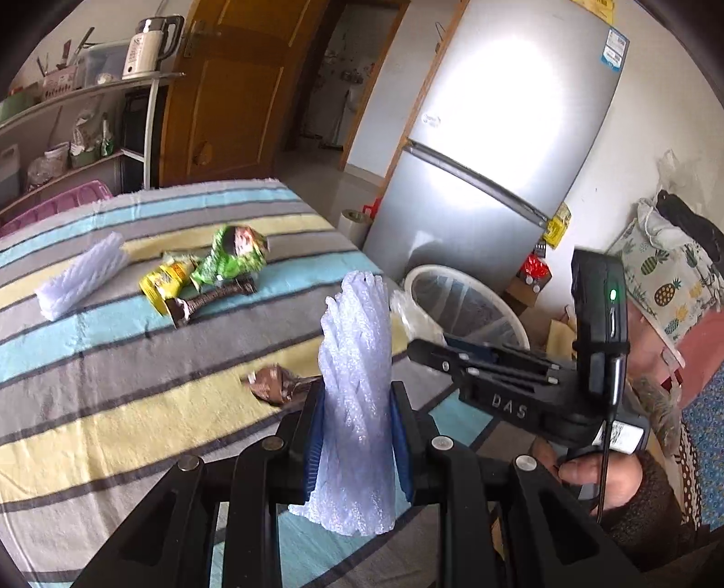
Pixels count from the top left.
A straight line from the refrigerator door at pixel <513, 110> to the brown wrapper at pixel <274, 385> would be 814 millimeters long.
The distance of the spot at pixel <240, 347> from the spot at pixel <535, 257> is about 1155 millimeters.
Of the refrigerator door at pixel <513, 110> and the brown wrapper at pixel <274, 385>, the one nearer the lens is the brown wrapper.
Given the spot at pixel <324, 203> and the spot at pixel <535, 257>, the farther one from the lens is the spot at pixel <324, 203>.
